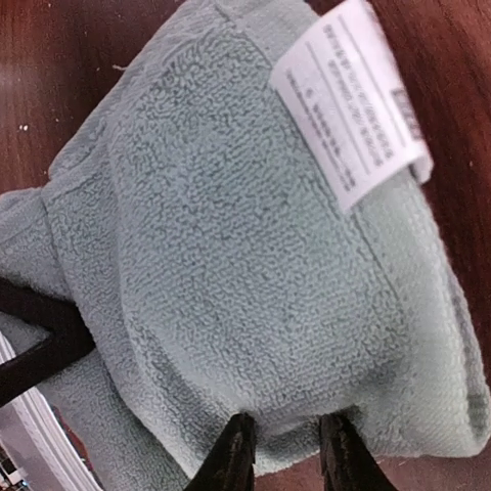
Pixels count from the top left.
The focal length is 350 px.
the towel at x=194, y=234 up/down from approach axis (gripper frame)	up: 6cm
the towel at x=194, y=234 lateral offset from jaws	left: 2cm
